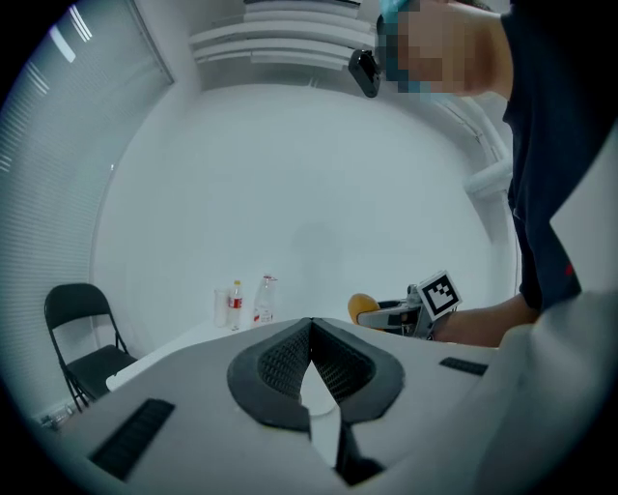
I want to know how far the spot at [285, 227] is from the camera. Use centimetres. Answer in JSON.
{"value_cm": 74.7}

Need the farther of the spot at [429, 331] and the spot at [193, 332] from the camera. Answer in JSON.
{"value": "spot at [193, 332]"}

Okay, the spot at [406, 168] versus the spot at [323, 228]: which one's closer to the camera? Answer in JSON.
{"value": "spot at [323, 228]"}

The spot at [358, 287] — depth? Use centimetres. Answer in JSON.
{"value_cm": 75.3}

Give an estimate of the distance between the spot at [193, 332] and the spot at [429, 331]. Use centimetres. Answer in JSON.
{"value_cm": 80.6}

Estimate the distance between the camera and the spot at [400, 312]. Use centimetres. Answer in JSON.
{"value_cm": 22.6}

I want to know how far the spot at [323, 228] is from the spot at [406, 168]. Use centimetres. Answer in JSON.
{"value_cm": 81.0}

